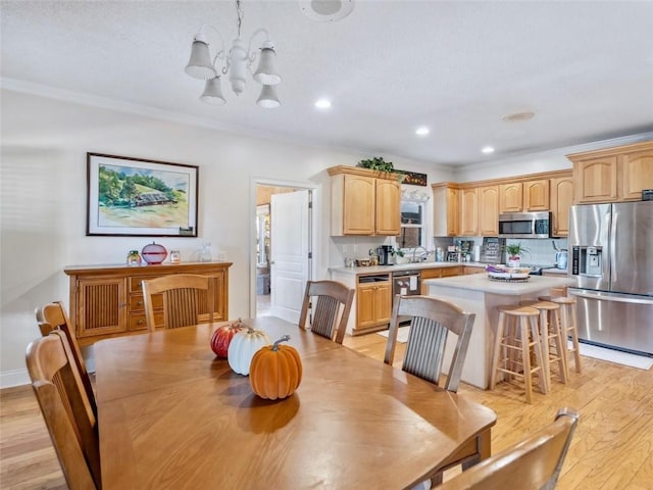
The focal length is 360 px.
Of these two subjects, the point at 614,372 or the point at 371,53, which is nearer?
the point at 371,53

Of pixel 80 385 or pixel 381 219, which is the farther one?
pixel 381 219

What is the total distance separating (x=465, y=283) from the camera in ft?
11.1

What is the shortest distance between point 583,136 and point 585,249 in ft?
5.02

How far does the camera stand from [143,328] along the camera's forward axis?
331cm

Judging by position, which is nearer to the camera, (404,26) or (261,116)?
(404,26)

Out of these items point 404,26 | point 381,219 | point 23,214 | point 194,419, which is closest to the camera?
point 194,419

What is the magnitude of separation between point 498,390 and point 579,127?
3.34m

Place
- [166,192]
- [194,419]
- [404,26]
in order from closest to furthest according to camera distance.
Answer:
1. [194,419]
2. [404,26]
3. [166,192]

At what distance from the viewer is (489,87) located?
10.5 ft

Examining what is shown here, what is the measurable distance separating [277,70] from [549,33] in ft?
6.41

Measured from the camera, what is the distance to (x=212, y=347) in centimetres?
162

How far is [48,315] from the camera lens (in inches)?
58.0

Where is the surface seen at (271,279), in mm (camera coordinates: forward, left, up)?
(5871, 900, -564)

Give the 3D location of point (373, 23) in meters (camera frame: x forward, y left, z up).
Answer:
(2.28, -0.30, 1.41)

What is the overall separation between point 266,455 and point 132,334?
2.86 meters

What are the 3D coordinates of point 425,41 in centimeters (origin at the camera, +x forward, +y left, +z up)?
(246, -69, 141)

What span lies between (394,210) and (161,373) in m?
4.61

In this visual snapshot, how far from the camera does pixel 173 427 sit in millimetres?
1048

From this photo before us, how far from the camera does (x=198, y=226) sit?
161 inches

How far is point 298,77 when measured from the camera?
301 cm

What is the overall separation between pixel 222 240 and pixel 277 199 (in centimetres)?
174

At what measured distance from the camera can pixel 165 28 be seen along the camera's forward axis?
2311 mm
